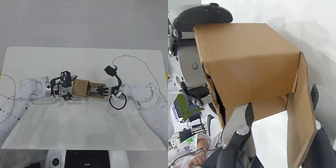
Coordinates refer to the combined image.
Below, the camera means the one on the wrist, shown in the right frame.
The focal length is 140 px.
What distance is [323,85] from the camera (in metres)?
0.13

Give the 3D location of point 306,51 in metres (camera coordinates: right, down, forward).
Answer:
(0.058, -0.037, 0.140)

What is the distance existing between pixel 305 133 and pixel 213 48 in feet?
0.32

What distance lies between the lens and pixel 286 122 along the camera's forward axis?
21.2 centimetres

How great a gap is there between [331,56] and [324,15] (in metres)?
0.04

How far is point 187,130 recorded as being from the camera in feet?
16.74

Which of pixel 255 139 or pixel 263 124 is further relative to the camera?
pixel 255 139

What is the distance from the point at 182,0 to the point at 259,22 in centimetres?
147.9

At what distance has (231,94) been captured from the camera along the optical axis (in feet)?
0.39

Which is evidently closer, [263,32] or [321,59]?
[321,59]

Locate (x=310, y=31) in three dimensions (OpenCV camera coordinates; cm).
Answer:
(5.8, -5.5, 13.1)

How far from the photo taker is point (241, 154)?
0.08 meters

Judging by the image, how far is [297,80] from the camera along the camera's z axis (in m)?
0.13

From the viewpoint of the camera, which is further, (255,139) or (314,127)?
(255,139)

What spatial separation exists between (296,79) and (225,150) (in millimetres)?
87

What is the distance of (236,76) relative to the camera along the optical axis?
112 mm

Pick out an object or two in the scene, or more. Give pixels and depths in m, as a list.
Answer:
- carton (246, 51): 0.115 m

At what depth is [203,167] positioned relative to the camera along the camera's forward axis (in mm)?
73
